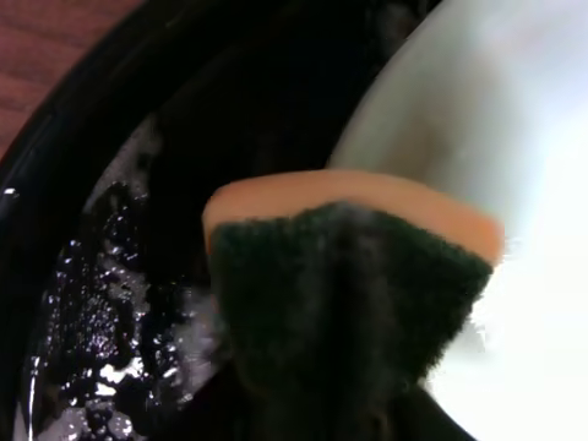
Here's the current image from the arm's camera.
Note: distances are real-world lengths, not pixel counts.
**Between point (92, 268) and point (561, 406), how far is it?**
~16.1 centimetres

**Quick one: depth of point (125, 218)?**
About 11.5 centimetres from the camera.

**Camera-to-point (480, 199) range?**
Maybe 12.3 centimetres.

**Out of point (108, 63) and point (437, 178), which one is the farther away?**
I think point (437, 178).

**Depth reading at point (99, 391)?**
Its depth is about 11.9 centimetres.

